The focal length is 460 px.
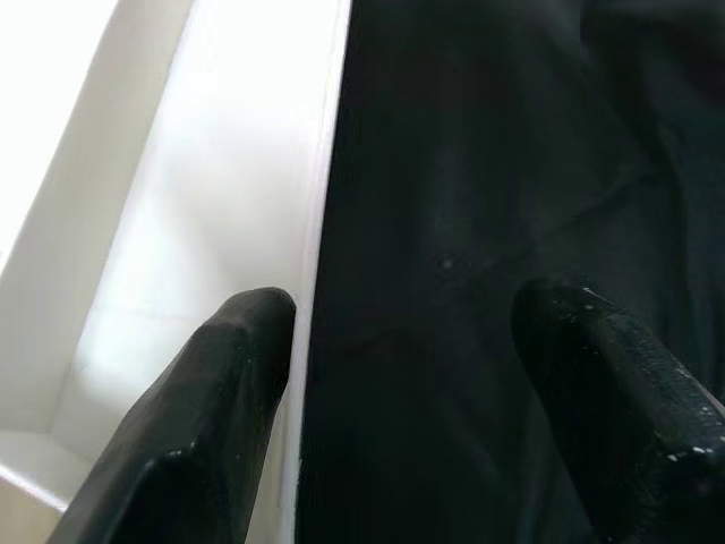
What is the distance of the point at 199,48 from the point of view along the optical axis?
0.595 ft

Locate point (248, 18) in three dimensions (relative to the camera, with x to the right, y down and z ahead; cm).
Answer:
(-4.8, -10.2, 18.5)

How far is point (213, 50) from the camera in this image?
0.595 ft

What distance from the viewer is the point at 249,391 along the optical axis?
0.224ft

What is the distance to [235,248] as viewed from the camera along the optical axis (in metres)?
0.150

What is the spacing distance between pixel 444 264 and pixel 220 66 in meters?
0.116

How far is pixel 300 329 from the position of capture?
101mm

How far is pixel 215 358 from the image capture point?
0.067m

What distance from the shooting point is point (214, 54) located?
0.181 meters

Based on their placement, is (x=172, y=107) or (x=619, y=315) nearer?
(x=619, y=315)

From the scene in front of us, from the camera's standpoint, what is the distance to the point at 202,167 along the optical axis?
0.164 metres

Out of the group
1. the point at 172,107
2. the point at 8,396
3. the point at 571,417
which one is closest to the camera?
the point at 571,417

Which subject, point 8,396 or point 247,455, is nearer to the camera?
point 247,455

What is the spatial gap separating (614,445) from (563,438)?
0.045ft

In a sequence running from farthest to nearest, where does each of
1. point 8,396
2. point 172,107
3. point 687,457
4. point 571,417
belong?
point 172,107, point 8,396, point 571,417, point 687,457

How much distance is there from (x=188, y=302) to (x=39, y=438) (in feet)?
0.167

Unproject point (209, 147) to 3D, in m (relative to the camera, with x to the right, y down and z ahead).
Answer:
(-0.057, -0.045, 0.167)

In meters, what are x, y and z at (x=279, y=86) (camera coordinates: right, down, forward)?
(-0.033, -0.071, 0.176)

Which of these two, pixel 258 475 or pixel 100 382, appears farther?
pixel 100 382

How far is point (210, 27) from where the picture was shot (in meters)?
0.184

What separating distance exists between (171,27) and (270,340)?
0.506 ft

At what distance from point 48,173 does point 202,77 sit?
2.85 inches

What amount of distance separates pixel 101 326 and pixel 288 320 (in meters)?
0.082
